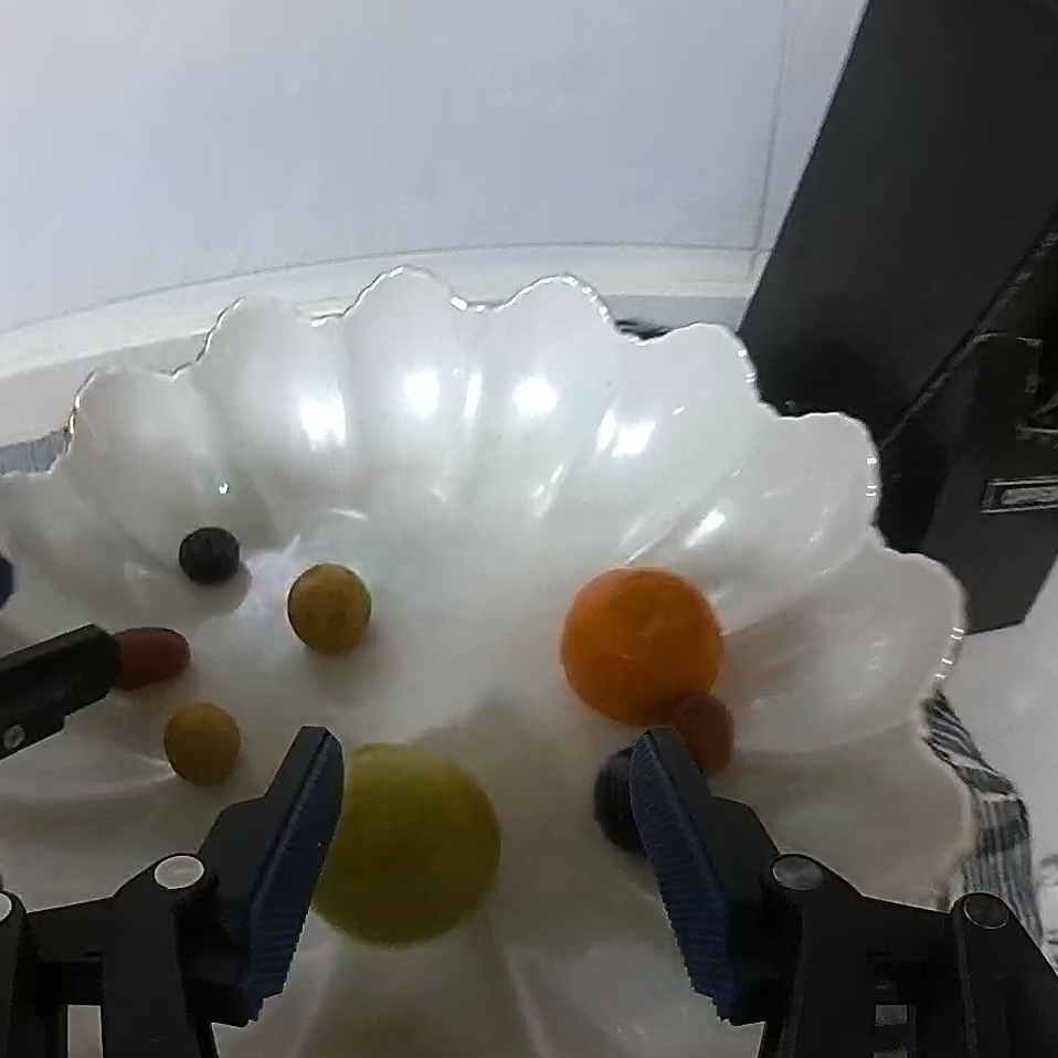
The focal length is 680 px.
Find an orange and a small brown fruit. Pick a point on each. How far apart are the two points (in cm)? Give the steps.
Orange: at (641, 643), depth ≈ 17.2 cm
Small brown fruit: at (705, 726), depth ≈ 15.9 cm
Offset across the image ≈ 2.4 cm
Depth offset = 17.2 - 15.9 = 1.3 cm
Distance = sqrt(offset across the image^2 + depth offset^2) = sqrt(2.4^2 + 1.3^2) = 2.7 cm
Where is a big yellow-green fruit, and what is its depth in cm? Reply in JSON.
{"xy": [412, 847], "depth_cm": 13.0}
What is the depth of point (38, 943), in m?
0.061
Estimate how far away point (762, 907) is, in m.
0.072
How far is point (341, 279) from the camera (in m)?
0.293
